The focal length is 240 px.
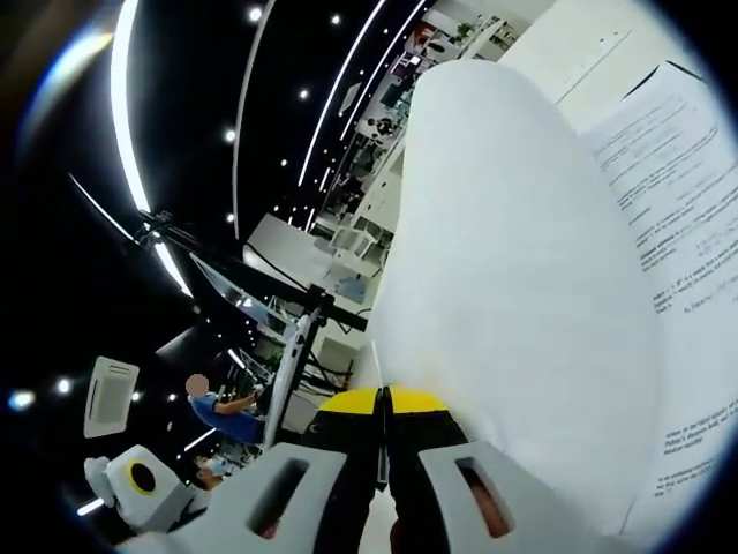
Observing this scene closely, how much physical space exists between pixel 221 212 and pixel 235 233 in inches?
28.24

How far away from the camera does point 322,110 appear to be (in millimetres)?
3960

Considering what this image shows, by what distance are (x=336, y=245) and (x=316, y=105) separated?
299.1 cm

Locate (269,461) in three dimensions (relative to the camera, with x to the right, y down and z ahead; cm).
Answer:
(-2.9, 4.8, 4.7)

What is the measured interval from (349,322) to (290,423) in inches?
51.73

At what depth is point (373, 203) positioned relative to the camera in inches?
104.15

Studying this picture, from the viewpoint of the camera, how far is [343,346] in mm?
1860

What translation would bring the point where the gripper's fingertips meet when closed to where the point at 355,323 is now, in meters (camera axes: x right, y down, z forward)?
(-0.061, 0.042, 0.479)

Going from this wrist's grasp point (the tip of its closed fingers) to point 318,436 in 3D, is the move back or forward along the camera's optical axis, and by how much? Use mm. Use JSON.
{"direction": "back", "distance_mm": 63}

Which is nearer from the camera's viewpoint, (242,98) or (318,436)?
(318,436)

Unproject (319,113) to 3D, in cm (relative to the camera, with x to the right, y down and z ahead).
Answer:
(-119.0, -343.2, 400.2)

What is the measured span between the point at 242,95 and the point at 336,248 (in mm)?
2564

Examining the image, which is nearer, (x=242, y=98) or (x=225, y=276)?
(x=225, y=276)

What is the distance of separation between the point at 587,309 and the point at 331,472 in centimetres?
13.5

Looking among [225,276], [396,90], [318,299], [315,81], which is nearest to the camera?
[225,276]

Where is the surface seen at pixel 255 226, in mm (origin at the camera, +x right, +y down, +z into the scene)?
(-2570, -1162, 4549)

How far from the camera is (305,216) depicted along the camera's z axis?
5264 mm

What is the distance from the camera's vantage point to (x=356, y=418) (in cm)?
7.9

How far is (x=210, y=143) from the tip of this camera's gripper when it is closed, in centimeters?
345.8

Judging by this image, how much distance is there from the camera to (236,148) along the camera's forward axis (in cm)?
239.8

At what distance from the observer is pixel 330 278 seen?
4.223 metres

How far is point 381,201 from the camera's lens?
102.08 inches

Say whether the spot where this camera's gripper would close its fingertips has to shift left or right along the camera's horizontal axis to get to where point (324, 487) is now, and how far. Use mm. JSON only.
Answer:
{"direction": "left", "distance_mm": 17}

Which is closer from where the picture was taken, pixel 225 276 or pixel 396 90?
pixel 225 276

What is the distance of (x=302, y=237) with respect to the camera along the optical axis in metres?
4.493

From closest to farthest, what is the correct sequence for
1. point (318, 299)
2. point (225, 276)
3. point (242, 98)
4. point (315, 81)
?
1. point (225, 276)
2. point (318, 299)
3. point (242, 98)
4. point (315, 81)

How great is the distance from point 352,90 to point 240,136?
11.963ft
